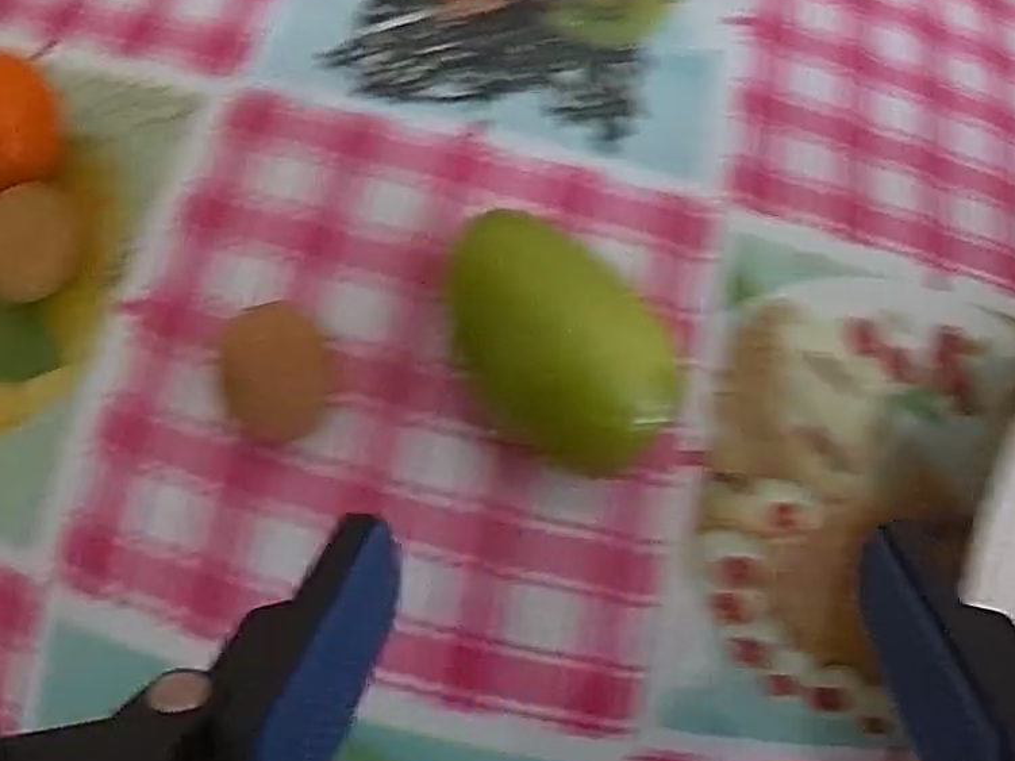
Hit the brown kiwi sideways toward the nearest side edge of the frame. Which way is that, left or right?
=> left
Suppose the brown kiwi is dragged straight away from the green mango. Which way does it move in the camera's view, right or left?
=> left
